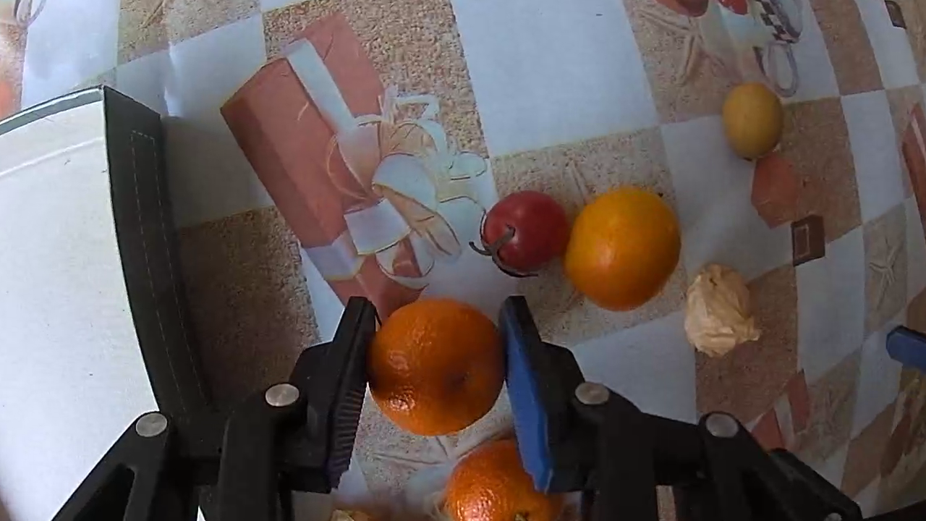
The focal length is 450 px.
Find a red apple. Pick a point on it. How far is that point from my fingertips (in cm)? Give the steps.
Where the fingertips would meet: pixel (434, 316), depth ≈ 13.1 cm
Red apple: pixel (527, 230), depth ≈ 11.8 cm
Ahead = object depth - fingertip depth = 11.8 - 13.1 = -1.3 cm
Right of the fingertips ≈ 2.5 cm
Down from the fingertips ≈ -2.7 cm
Distance = sqrt(ahead^2 + right^2 + down^2) = sqrt((-1.3)^2 + 2.5^2 + (-2.7)^2) = 3.9 cm
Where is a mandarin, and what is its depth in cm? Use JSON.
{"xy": [435, 364], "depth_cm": 9.7}
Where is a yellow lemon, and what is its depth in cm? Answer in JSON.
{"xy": [754, 119], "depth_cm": 12.2}
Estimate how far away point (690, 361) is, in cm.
13.8
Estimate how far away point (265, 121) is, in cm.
13.3
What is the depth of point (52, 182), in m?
0.123
